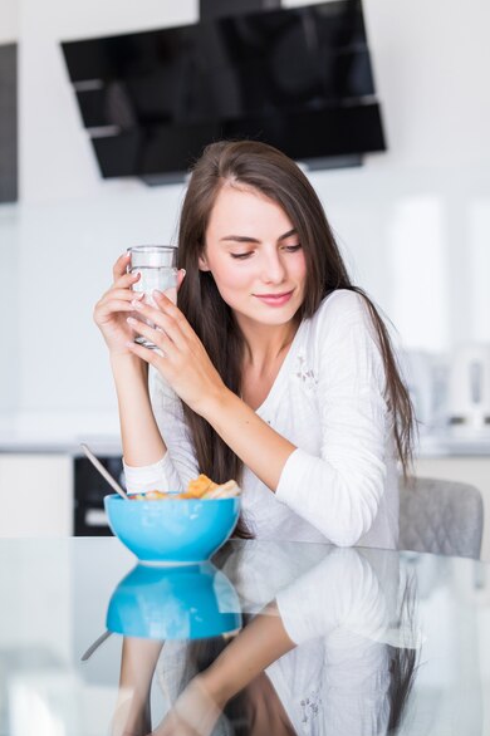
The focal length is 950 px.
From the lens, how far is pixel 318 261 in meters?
1.50

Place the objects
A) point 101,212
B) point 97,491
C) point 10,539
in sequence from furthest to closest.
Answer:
point 101,212
point 97,491
point 10,539

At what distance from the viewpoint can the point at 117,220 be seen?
12.1ft

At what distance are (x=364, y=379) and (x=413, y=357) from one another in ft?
5.66

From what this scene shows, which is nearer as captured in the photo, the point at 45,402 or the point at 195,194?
the point at 195,194

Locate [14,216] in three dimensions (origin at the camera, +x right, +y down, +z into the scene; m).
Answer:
(-0.95, -0.62, 3.91)

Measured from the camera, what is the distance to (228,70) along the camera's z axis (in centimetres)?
329

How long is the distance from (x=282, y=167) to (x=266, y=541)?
58 centimetres

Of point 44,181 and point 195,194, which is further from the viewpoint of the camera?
point 44,181

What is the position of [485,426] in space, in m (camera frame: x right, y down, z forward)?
(0.74, 0.18, 2.95)

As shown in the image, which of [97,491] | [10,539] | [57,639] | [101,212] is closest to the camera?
[57,639]

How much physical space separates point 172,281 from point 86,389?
8.06 ft

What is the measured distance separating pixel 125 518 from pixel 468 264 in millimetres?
2373

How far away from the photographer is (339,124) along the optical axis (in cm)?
320

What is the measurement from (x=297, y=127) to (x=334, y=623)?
8.50 feet

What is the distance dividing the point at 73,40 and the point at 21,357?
4.09ft

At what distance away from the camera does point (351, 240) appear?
3.37 metres

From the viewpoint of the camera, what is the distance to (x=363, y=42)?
3090 mm

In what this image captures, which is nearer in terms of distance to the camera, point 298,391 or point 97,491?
point 298,391

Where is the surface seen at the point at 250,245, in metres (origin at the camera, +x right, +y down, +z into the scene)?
(0.01, -0.19, 1.48)

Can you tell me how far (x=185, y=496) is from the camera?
3.68 feet

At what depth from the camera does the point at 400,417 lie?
1.55 m

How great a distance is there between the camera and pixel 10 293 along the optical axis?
396 cm
